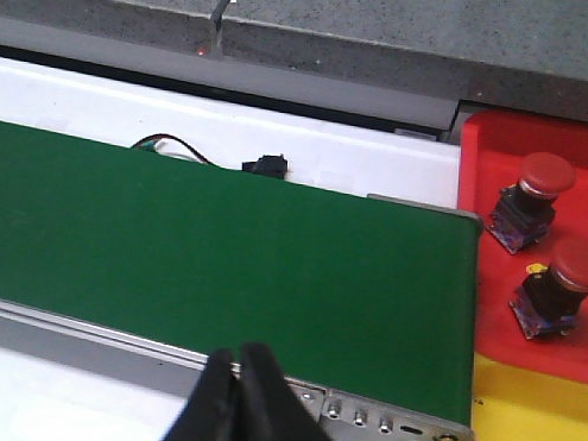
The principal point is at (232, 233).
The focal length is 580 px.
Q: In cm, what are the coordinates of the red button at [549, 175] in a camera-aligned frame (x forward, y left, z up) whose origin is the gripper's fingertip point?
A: (29.5, -21.8, 7.3)
